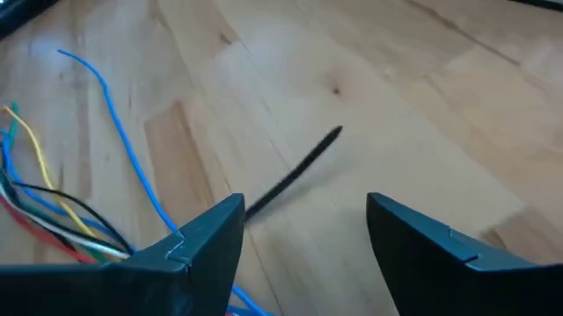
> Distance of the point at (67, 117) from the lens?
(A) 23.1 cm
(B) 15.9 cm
A
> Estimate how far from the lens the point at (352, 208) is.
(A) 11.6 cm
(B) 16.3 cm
A
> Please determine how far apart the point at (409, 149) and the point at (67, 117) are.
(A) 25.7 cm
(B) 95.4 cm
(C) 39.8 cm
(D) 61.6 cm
A
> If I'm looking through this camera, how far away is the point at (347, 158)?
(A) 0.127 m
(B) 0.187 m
A
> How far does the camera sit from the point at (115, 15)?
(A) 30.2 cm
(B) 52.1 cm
A
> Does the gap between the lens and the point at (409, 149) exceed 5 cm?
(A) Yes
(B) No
A
